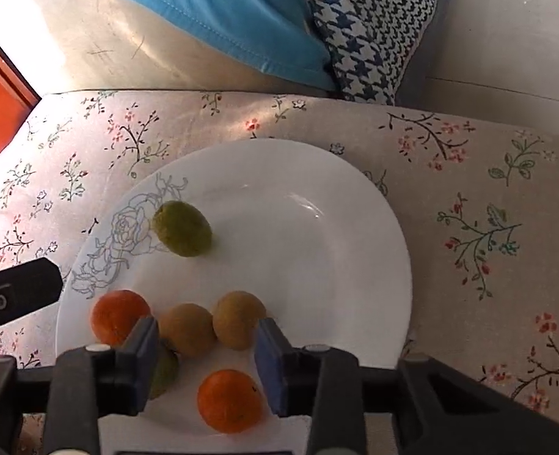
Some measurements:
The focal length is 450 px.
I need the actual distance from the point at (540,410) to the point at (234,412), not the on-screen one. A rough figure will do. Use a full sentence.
Measured in 3D, the distance from the point at (540,410) to the point at (234,412) is 6 in.
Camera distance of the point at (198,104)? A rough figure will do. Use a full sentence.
Looking through the camera, the point at (198,104) is about 13 in away.
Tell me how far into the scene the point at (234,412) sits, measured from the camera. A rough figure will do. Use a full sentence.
The point at (234,412) appears at a camera distance of 8 in.
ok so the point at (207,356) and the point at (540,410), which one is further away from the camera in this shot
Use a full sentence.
From the camera's viewpoint, the farther of the point at (207,356) and the point at (540,410) is the point at (207,356).
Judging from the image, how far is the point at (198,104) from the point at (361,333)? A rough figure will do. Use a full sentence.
The distance of the point at (198,104) from the point at (361,333) is about 8 in.
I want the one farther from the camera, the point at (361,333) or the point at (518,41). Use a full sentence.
As for the point at (361,333) and the point at (518,41), the farther away is the point at (518,41).
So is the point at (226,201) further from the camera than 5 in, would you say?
yes
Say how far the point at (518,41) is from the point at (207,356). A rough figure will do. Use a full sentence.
A straight line from the point at (518,41) to the point at (207,356) would be 35 in long.
